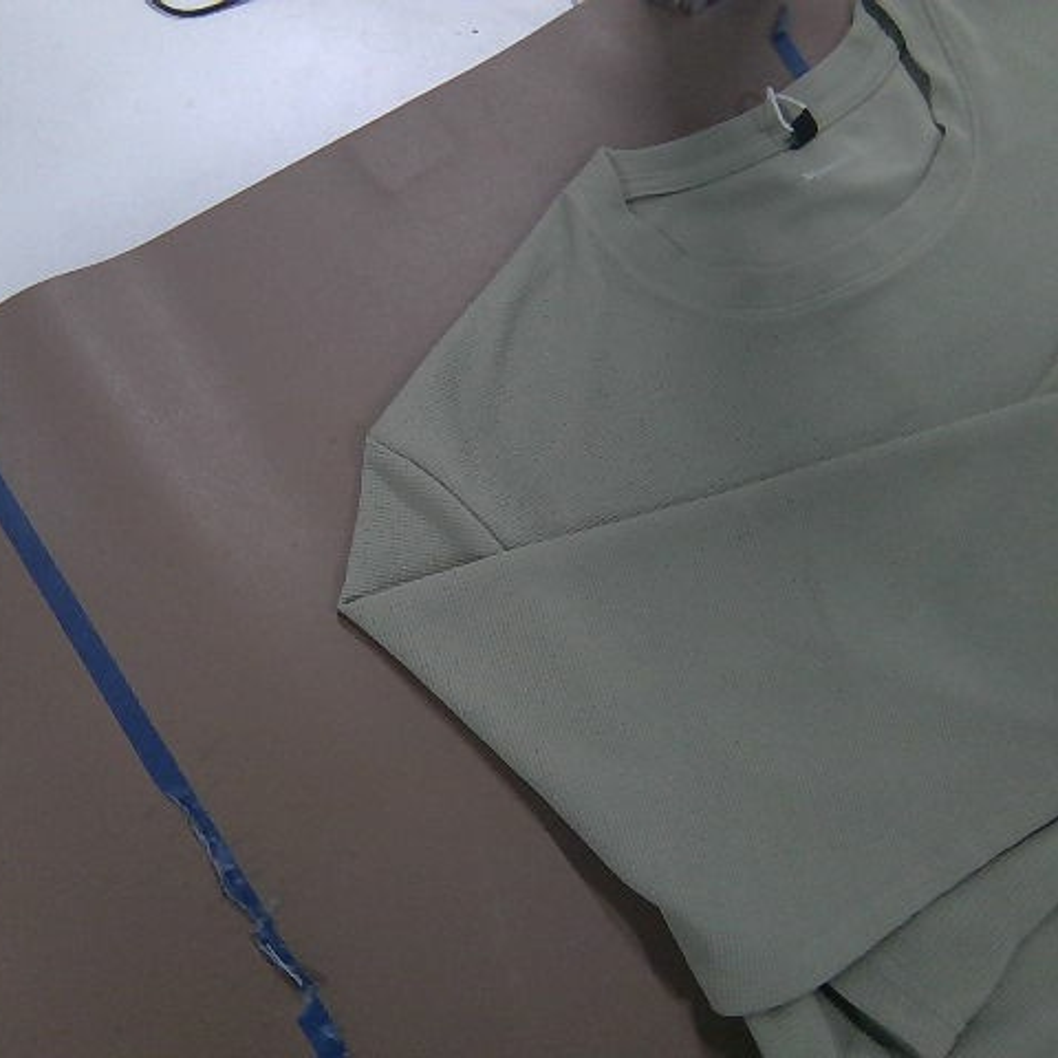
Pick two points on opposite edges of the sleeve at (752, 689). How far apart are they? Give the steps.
Actual size ~ 18.9 cm
Endpoints: (734, 490), (781, 1001)
Size in the image = sqrt((781 - 734)**2 + (1001 - 490)**2) = 513 px
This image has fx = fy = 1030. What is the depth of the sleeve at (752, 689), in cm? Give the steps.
Depth = focal length * actual size / size in the image = 1030 * 18.9 / 513 = 37.9 cm
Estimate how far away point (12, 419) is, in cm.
40.5
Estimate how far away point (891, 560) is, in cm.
40.9
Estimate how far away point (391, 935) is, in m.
0.362
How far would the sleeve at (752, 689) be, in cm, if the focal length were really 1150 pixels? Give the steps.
Depth = focal length * actual size / size in the image = 1150 * 18.9 / 513 = 42.4 cm
